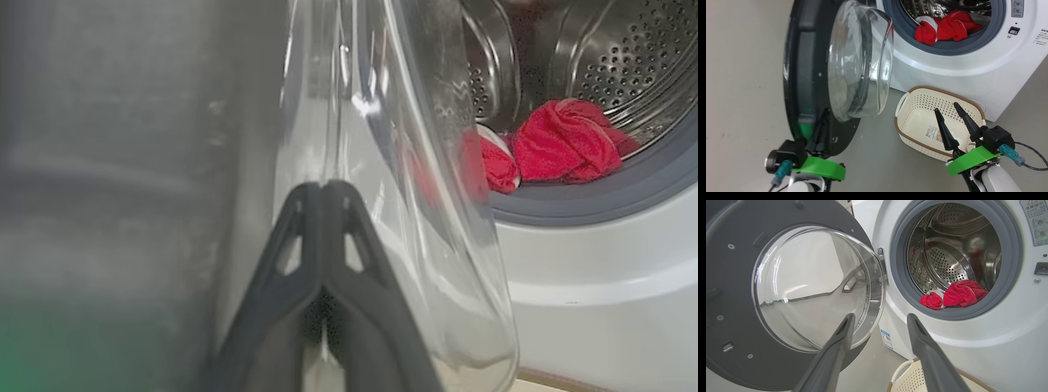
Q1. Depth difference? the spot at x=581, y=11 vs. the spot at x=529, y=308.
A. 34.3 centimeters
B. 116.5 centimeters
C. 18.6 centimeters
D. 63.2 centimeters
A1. C. 18.6 centimeters

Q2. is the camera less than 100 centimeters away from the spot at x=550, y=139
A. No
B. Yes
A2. B. Yes

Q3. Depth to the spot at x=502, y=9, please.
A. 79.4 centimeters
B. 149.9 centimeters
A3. A. 79.4 centimeters

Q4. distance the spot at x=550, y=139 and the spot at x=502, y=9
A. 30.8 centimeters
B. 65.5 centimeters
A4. A. 30.8 centimeters

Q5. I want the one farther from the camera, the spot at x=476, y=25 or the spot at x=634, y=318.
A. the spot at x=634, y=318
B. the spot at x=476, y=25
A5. B. the spot at x=476, y=25

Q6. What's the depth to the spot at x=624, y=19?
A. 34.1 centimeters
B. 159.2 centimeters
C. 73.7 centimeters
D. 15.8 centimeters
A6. C. 73.7 centimeters

